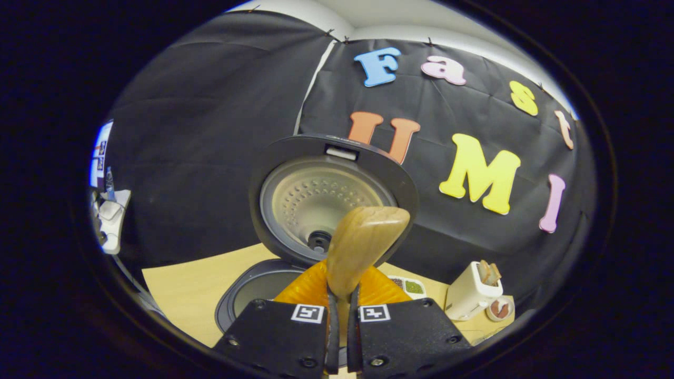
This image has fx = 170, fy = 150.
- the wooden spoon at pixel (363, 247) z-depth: 3.1 inches.
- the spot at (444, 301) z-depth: 15.0 inches.
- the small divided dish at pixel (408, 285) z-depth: 18.4 inches.
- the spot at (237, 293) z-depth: 6.8 inches.
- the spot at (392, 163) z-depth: 5.5 inches.
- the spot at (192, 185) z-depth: 22.3 inches.
